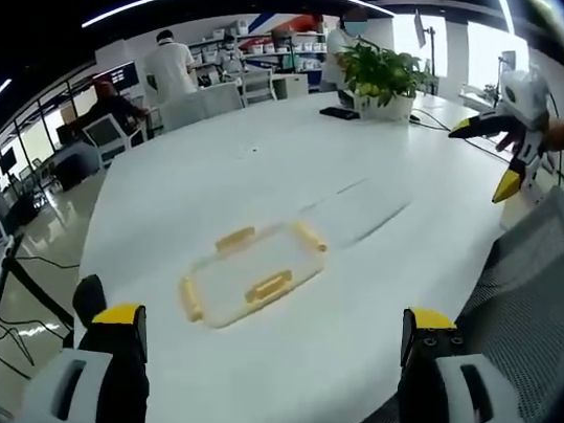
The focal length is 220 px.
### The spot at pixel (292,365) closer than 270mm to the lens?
Yes

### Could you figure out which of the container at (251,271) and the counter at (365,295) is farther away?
The container

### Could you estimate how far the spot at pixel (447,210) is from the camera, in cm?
Approx. 32.8cm

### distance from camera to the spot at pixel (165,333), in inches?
Approx. 8.5in

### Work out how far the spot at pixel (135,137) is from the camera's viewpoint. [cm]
Approx. 188.2cm

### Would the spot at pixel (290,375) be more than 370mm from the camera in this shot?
No

